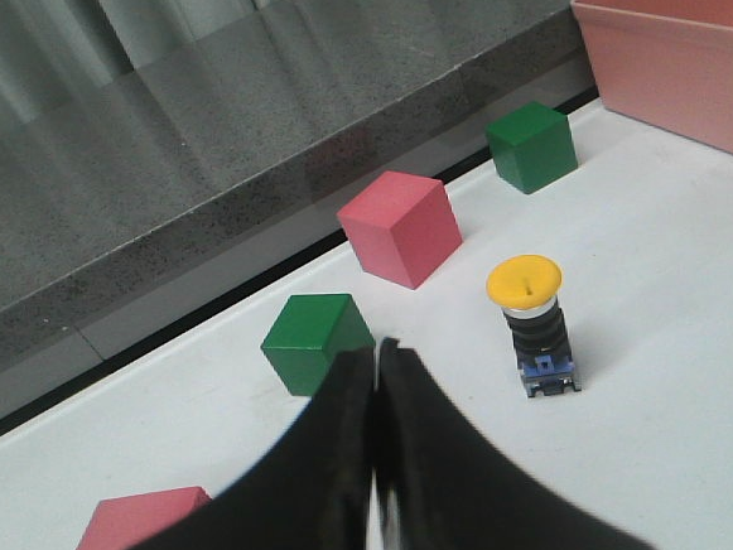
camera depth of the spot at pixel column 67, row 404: 51.4 cm
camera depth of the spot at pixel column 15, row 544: 41.6 cm
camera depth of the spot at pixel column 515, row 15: 54.2 cm
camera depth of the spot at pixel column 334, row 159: 50.2 cm
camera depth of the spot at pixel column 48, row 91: 100.2 cm
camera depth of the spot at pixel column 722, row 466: 28.7 cm
